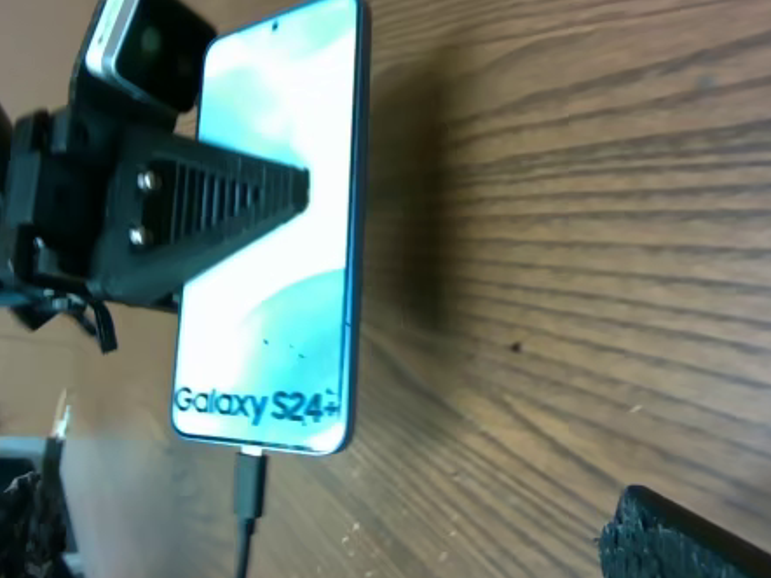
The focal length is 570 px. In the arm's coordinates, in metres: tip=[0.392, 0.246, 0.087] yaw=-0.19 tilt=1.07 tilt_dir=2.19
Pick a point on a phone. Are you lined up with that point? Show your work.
Phone: at (269, 308)
Spot straight below the gripper: (632, 483)
Error right in the picture ≈ -0.081 m
Error up in the picture ≈ 0.054 m
Picture right, in the arm's axes = (cos(yaw), sin(yaw)) = (cos(-0.19), sin(-0.19)) = (0.982, -0.189)
Picture up, in the arm's axes = (-sin(yaw), cos(yaw)) = (0.189, 0.982)
Move = error right × picture right + error up × picture up = -0.081 × (0.982, -0.189) + 0.054 × (0.189, 0.982) = (-0.069, 0.068) m
Goal = tip + move = (0.392, 0.246) + (-0.069, 0.068) = (0.323, 0.314) m
Distance to move = √((-0.069)² + 0.068²) = 0.097 m
Lined up (within 0.02 m)? 0.097 ≥ 0.02, so no
